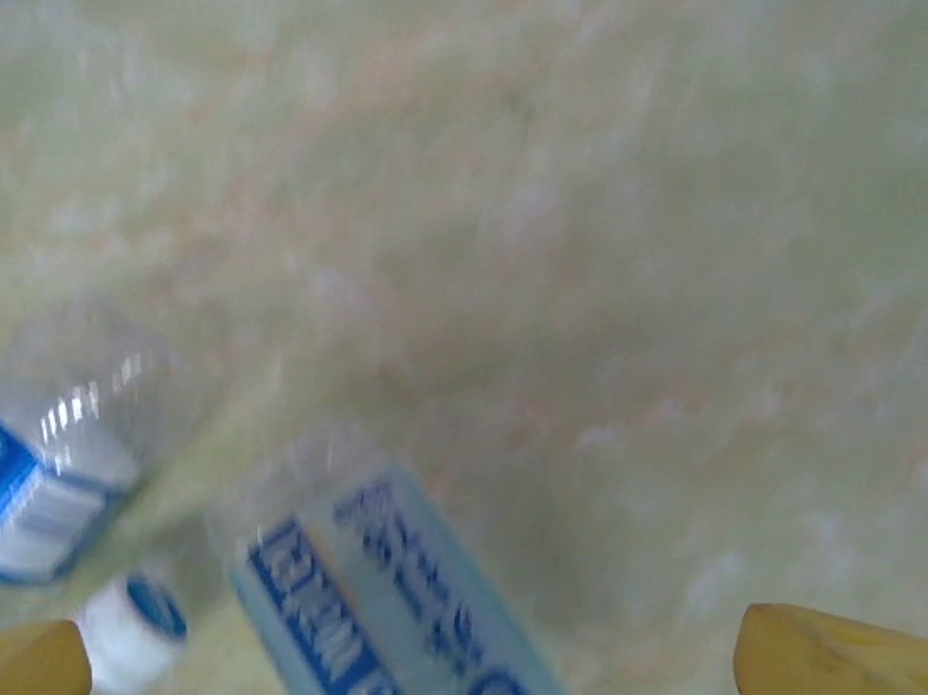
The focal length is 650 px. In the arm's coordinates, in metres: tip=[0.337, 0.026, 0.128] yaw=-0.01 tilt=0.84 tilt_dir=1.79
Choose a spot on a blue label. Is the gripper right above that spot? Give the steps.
Blue label: pixel (149, 597)
Where the gripper would land: (478, 645)
Gap right in the image ≈ -0.101 m
Gap up in the image ≈ 0.016 m
Image right, in the arm's axes = (cos(yaw), sin(yaw)) = (cos(-0.01), sin(-0.01)) = (1.000, -0.010)
Image up, in the arm's axes = (-sin(yaw), cos(yaw)) = (0.010, 1.000)
Move = gap right × image right + gap up × image up = -0.101 × (1.000, -0.010) + 0.016 × (0.010, 1.000) = (-0.101, 0.017) m
Target = tip + move = (0.337, 0.026) + (-0.101, 0.017) = (0.236, 0.043) m
Length of the move = √((-0.101)² + 0.017²) = 0.102 m
Lined up (within 0.02 m)? 0.102 ≥ 0.02, so no
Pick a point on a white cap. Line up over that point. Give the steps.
White cap: pixel (134, 630)
Where the gripper would land: (478, 645)
Gap right in the image ≈ -0.098 m
Gap up in the image ≈ 0.006 m
Image right, in the arm's axes = (cos(yaw), sin(yaw)) = (cos(-0.01), sin(-0.01)) = (1.000, -0.010)
Image up, in the arm's axes = (-sin(yaw), cos(yaw)) = (0.010, 1.000)
Move = gap right × image right + gap up × image up = -0.098 × (1.000, -0.010) + 0.006 × (0.010, 1.000) = (-0.098, 0.007) m
Target = tip + move = (0.337, 0.026) + (-0.098, 0.007) = (0.239, 0.033) m
Length of the move = √((-0.098)² + 0.007²) = 0.098 m
Lined up already (within 0.02 m)? 0.098 ≥ 0.02, so no
